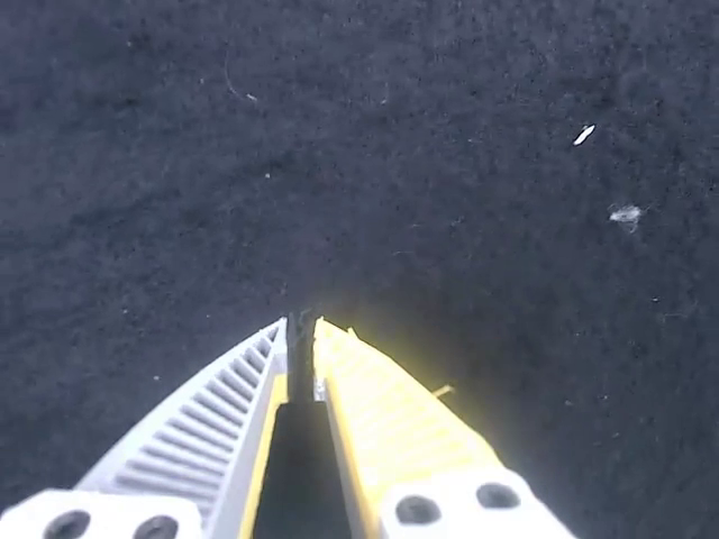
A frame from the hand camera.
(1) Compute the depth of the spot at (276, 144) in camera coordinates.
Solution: 12.7 centimetres.
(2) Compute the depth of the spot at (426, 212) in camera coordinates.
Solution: 14.0 centimetres.
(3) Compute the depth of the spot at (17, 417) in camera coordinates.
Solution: 11.8 centimetres.
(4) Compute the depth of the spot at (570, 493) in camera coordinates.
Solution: 16.2 centimetres.
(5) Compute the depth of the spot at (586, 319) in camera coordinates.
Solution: 15.7 centimetres.
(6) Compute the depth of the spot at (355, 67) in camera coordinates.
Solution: 13.1 centimetres.
